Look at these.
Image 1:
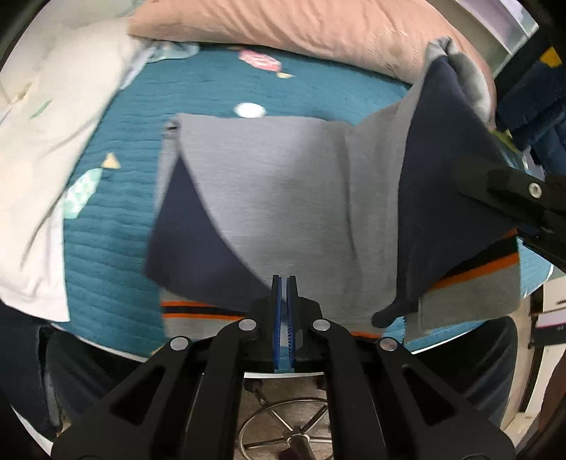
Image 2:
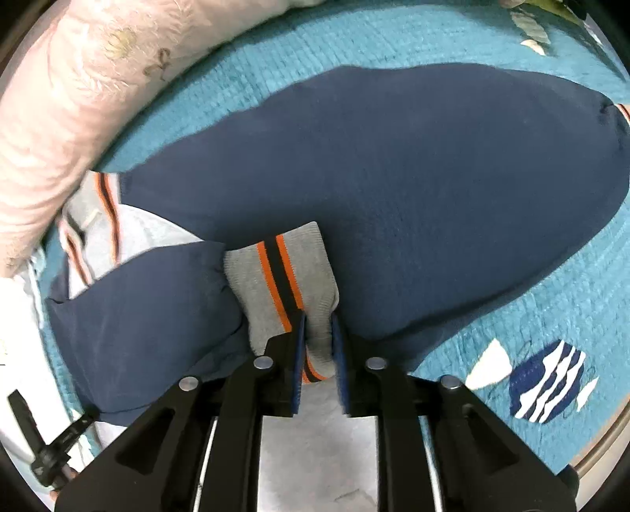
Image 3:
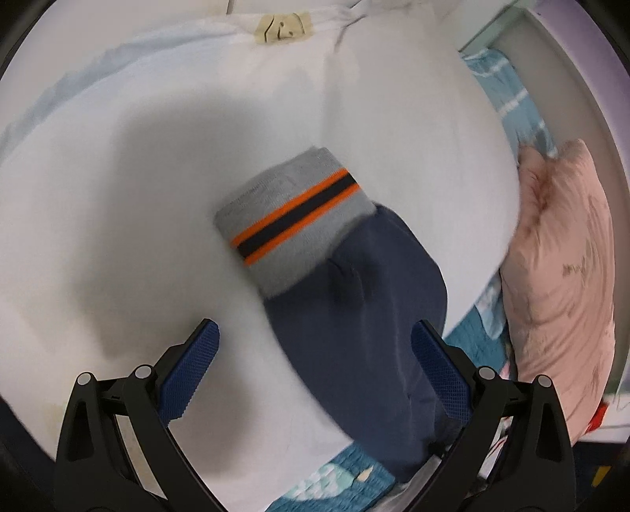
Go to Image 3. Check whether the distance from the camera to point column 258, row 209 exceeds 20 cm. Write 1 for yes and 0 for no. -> 0
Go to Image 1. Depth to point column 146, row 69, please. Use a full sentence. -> The z-distance from the camera to point column 146, row 69 is 30.1 cm.
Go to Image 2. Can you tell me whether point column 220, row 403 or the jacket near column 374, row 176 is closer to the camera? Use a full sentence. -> Between point column 220, row 403 and the jacket near column 374, row 176, the one closer to the camera is point column 220, row 403.
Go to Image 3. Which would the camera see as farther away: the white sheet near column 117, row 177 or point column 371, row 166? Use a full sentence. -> Comparing point column 371, row 166 and the white sheet near column 117, row 177, the more distant object is point column 371, row 166.
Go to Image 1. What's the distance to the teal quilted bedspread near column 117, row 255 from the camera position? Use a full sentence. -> The teal quilted bedspread near column 117, row 255 sits 20.0 cm from the camera.
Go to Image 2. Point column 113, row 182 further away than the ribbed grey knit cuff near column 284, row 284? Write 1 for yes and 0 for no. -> 1
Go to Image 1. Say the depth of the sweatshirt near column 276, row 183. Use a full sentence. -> The sweatshirt near column 276, row 183 has a depth from the camera of 23.6 cm.
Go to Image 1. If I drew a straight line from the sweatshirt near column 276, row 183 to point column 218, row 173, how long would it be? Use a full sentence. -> The direct distance between the sweatshirt near column 276, row 183 and point column 218, row 173 works out to 6.8 cm.
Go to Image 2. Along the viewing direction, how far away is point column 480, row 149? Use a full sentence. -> Point column 480, row 149 lies at roughly 11.6 cm from the camera.
